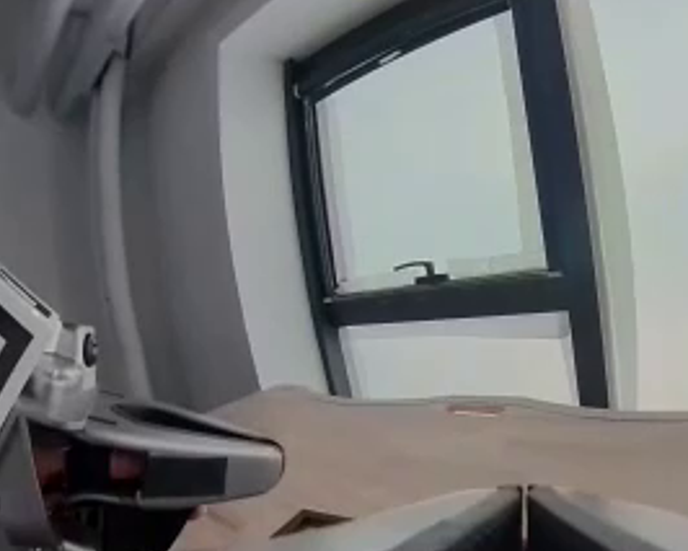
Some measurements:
Q1. From where this photo was taken, how far away is the surface at [169, 190] in m? Answer in JSON.
A1. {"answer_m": 1.61}

Q2. What's the distance to the surface at [583, 29] from the camera position in m? Answer in JSON.
A2. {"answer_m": 0.75}

Q3. Is it the case that the surface at [484, 363] is closer to the camera than the surface at [381, 371]? Answer in JSON.
A3. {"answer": true}

Q4. Farther one, the surface at [422, 254] or the surface at [195, 65]? Answer in JSON.
A4. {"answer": "surface at [195, 65]"}

Q5. What's the distance from my viewpoint to the surface at [306, 102] in m? Answer in JSON.
A5. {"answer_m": 1.42}

